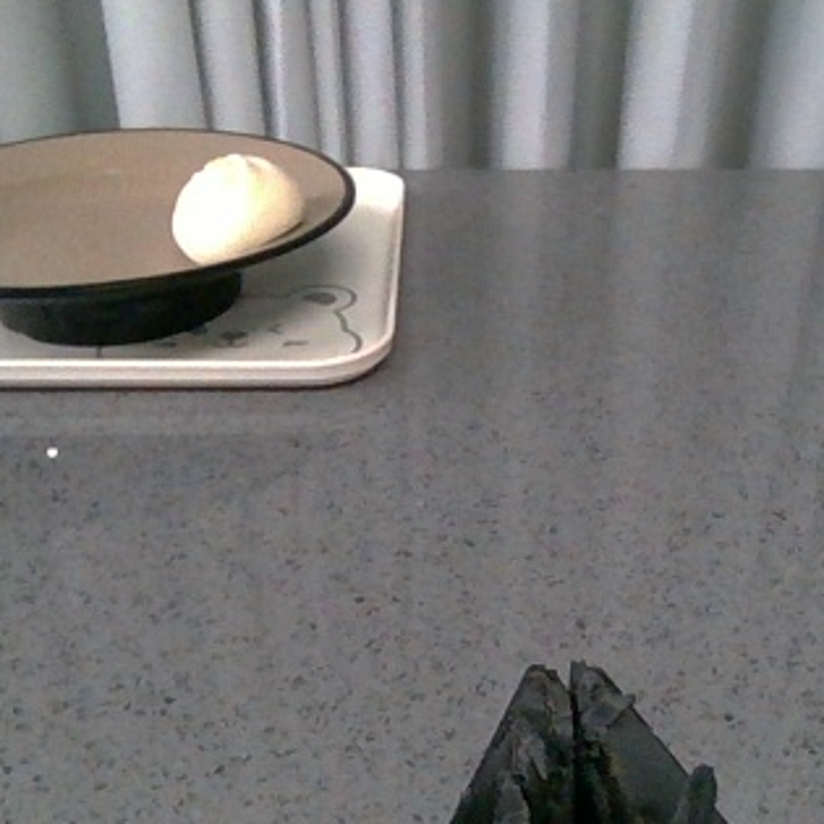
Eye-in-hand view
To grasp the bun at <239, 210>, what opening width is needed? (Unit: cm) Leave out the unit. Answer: 5.8
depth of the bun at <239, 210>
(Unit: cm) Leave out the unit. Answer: 45.1
